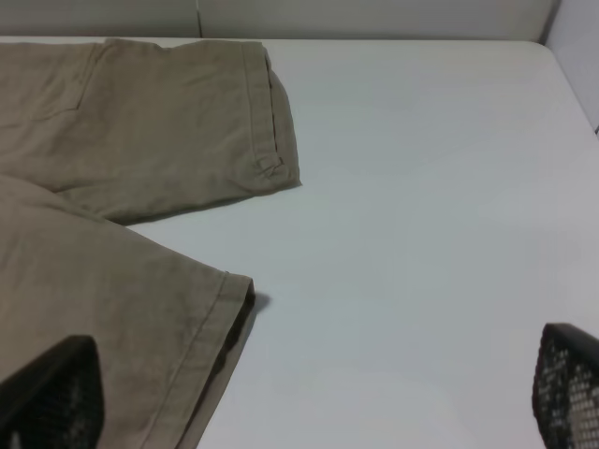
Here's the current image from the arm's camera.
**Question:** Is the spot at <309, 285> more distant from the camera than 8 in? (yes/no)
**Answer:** Yes

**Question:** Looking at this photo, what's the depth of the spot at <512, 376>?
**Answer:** 40 cm

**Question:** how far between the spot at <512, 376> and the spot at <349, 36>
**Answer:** 43 cm

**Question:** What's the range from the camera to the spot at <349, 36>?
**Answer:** 66 cm

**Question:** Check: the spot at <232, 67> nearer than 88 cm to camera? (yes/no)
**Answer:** Yes

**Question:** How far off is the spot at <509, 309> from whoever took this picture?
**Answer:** 43 cm

